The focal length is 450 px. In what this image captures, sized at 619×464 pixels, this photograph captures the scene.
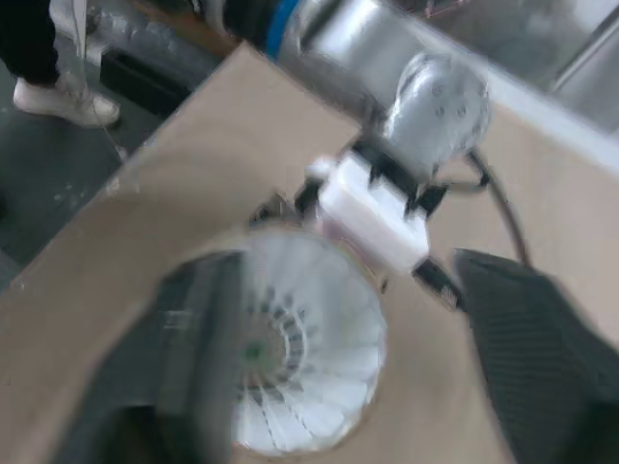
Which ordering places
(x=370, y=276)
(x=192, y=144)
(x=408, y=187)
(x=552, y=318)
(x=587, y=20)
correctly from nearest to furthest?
(x=552, y=318)
(x=370, y=276)
(x=408, y=187)
(x=192, y=144)
(x=587, y=20)

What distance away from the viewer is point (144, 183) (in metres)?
0.31

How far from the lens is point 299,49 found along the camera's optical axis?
23.8cm

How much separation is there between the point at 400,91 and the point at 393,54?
0.066 feet

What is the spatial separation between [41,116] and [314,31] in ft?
3.62

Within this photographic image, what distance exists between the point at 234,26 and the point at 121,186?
132 mm

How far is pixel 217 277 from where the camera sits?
0.08m

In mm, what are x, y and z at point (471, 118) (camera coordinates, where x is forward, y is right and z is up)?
(234, 84, 59)

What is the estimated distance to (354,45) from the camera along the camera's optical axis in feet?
0.76

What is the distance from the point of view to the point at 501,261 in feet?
0.31

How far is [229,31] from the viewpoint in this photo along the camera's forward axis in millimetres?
260

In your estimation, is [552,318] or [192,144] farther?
[192,144]

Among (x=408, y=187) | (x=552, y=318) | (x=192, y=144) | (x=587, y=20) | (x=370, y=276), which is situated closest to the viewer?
(x=552, y=318)

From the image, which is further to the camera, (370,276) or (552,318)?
(370,276)

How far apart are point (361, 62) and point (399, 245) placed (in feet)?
0.35

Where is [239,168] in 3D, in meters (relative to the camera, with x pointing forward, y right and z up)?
(0.356, -0.055, 0.050)

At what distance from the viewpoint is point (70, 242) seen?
0.27 meters

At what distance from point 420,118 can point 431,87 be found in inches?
0.66

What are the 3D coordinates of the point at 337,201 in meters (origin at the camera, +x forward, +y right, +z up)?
(0.178, 0.011, 0.012)

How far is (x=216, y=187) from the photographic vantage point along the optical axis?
1.101ft

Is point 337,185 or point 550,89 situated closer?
point 337,185

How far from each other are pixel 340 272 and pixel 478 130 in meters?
0.14

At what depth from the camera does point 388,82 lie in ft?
0.77
